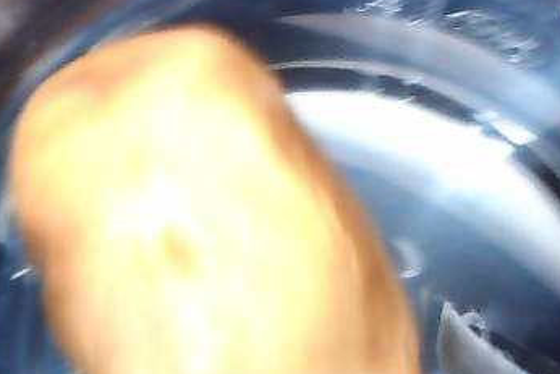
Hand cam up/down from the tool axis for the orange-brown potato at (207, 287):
Up.
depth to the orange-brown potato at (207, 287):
87 mm.
